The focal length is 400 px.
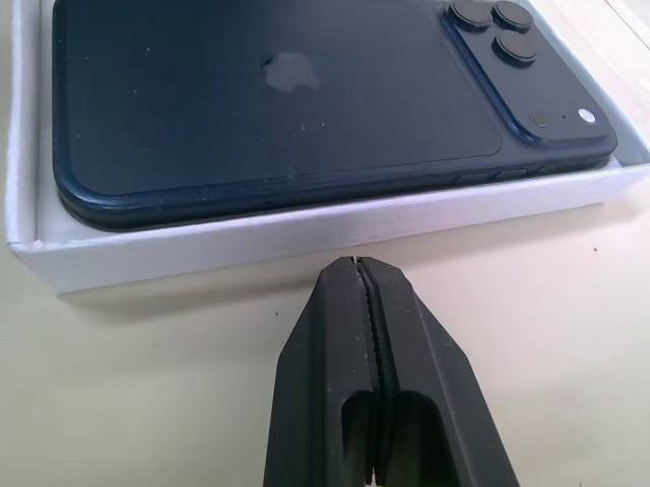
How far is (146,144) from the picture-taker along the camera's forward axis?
91mm

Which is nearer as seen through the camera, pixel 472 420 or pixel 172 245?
pixel 472 420

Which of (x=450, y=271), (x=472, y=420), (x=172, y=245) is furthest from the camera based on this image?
(x=450, y=271)

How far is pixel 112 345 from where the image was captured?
94 mm

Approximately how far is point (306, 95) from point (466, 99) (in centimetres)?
5.6

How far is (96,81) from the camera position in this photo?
9.4cm

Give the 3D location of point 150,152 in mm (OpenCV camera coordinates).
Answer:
(-38, -20, 90)

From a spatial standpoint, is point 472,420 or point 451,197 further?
point 451,197

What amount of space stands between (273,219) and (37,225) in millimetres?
48

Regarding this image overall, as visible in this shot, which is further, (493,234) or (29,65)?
(493,234)

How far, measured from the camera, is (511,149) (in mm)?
116

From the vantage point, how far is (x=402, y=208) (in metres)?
0.10

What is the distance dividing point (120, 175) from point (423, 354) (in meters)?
0.07

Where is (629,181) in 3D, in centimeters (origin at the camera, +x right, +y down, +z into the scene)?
(10.8, -2.2, 13.8)

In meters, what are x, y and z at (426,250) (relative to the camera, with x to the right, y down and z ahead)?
(0.032, 0.002, 0.120)

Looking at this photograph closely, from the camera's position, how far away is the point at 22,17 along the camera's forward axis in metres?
0.10

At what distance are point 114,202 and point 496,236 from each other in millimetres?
115

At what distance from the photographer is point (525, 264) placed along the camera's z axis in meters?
0.13

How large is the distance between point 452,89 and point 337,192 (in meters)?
0.06

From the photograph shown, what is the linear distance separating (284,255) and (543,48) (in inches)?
4.97

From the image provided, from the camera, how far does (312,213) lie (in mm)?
94

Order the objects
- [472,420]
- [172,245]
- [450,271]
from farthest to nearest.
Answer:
1. [450,271]
2. [172,245]
3. [472,420]

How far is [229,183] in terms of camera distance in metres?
0.09
